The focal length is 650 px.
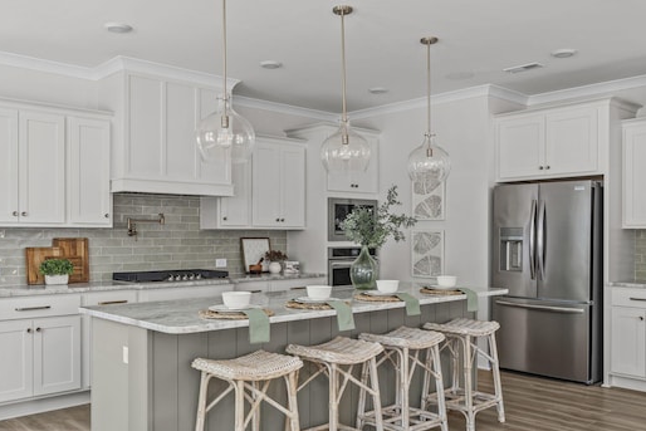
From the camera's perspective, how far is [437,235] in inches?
252

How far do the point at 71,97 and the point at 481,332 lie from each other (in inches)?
143

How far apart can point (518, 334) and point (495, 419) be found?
5.03 ft

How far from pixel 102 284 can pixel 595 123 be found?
4234 millimetres

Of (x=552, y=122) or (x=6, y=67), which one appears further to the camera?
(x=552, y=122)

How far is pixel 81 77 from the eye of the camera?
521 centimetres

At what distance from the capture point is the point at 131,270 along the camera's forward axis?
5536mm

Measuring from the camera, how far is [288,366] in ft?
9.87

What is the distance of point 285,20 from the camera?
417 cm

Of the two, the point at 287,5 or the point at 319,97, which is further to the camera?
the point at 319,97

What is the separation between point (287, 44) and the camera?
4.68m

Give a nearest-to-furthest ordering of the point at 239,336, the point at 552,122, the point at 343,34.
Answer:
the point at 239,336 → the point at 343,34 → the point at 552,122

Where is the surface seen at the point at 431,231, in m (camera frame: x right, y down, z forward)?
(1.08, 0.16, 6.46)

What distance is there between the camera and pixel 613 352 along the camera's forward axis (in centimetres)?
536

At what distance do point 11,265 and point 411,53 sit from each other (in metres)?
3.45

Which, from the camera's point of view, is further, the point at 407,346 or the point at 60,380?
the point at 60,380

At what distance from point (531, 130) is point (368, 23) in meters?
2.31

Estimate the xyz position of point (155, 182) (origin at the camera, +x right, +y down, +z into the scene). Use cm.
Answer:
(-135, -26, 516)

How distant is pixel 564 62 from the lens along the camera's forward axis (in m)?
5.22

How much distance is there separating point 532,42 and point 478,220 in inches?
74.5

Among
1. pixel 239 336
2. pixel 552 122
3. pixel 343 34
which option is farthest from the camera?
pixel 552 122

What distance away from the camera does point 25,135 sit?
4.64 metres

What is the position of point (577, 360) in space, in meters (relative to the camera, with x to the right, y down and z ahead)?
(2.11, 1.20, 5.39)
